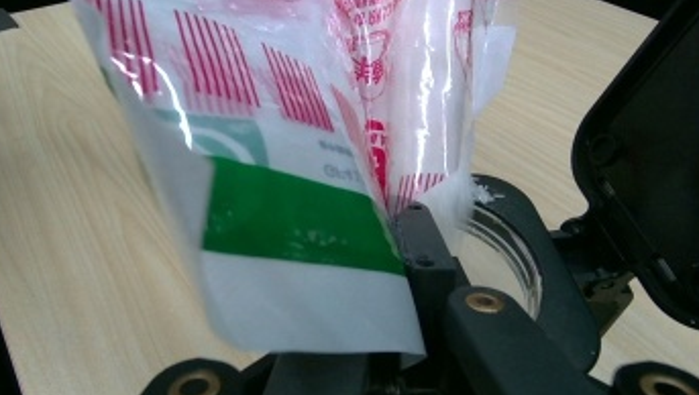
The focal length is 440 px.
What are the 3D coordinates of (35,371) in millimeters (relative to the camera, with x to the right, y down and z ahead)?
(-132, 73, 182)

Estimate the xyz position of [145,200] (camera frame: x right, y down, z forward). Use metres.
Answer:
(-0.117, 0.002, 0.252)

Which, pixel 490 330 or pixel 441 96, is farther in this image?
pixel 441 96

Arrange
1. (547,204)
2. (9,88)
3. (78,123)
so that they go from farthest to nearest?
(9,88), (78,123), (547,204)

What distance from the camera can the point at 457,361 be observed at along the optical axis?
0.074 m

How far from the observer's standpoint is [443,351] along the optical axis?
0.258ft

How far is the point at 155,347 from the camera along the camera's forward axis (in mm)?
192

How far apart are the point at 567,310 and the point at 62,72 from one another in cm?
38.9

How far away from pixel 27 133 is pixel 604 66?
454 mm

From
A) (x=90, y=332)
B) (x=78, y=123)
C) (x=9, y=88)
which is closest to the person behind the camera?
(x=90, y=332)

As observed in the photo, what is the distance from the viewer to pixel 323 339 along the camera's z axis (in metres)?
0.063

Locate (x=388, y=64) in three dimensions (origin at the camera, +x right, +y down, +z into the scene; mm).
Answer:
(11, -38, 127)

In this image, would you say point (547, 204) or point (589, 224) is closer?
point (589, 224)

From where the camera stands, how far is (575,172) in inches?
5.67

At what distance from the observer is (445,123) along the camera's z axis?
0.402 ft

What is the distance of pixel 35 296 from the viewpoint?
0.206m

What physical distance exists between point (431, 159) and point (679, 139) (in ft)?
0.210

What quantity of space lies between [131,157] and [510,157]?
24.4 centimetres

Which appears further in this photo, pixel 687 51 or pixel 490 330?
pixel 687 51

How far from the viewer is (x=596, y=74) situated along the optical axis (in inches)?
14.85

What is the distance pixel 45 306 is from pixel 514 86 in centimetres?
34.4

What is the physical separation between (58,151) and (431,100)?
10.26 inches

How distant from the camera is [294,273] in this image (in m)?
0.063
